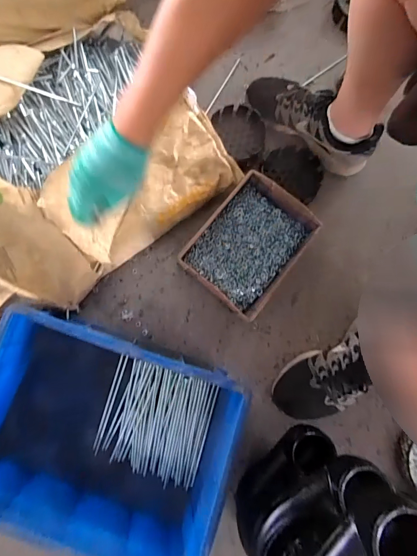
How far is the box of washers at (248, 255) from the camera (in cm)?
62.2
